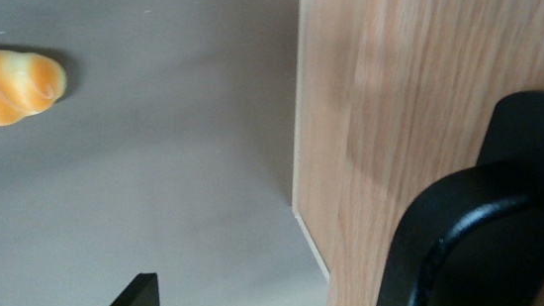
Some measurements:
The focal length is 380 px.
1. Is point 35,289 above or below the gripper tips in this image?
Below
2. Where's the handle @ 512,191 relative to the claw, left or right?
Right
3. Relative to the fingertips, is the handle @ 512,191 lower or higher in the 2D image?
Higher
